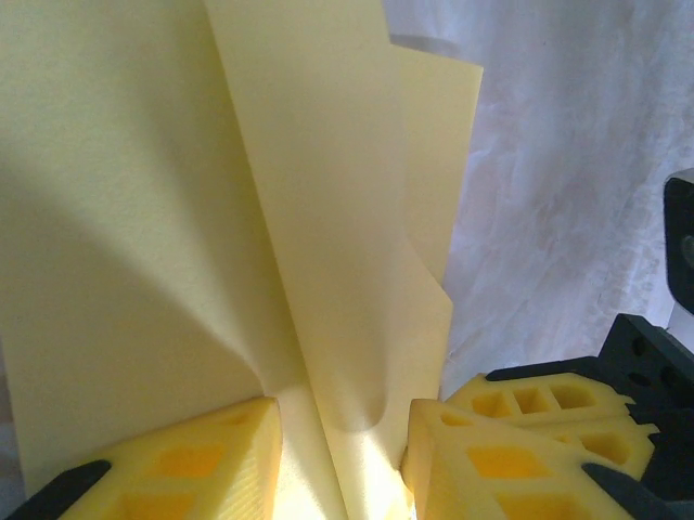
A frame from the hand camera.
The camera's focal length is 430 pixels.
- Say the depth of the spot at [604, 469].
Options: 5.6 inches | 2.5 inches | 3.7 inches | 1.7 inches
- 2.5 inches
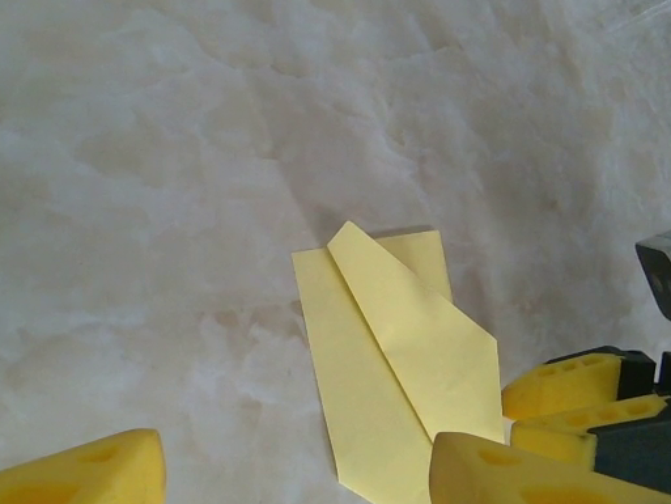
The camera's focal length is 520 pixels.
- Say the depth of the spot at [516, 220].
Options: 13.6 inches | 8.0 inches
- 13.6 inches
